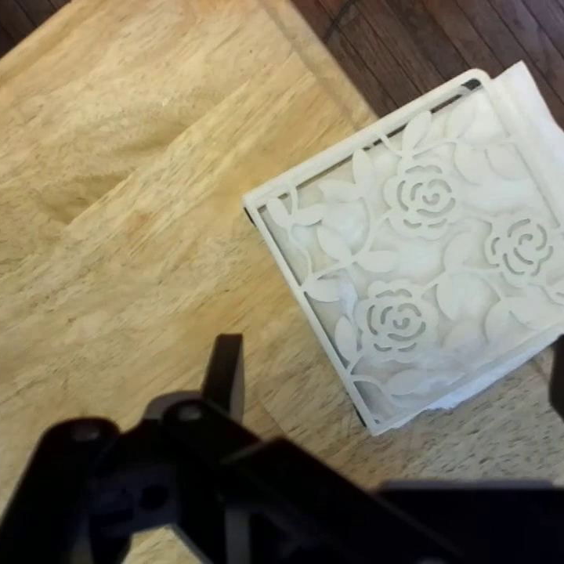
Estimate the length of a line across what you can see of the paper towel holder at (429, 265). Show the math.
True span ≈ 15.6 cm
Edge pixels: (367, 127), (500, 365)
Span in pixels = √((500 - 367)² + (365 - 127)²) = 273 px
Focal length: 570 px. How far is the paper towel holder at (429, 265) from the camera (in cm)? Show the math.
Depth = focal length × true span / span in pixels = 570 × 15.6 / 273 = 32.6 cm
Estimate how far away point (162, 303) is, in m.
0.369
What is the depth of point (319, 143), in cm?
36.2
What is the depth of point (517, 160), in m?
0.332
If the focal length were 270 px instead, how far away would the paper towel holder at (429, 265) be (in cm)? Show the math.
Depth = focal length × true span / span in pixels = 270 × 15.6 / 273 = 15.4 cm
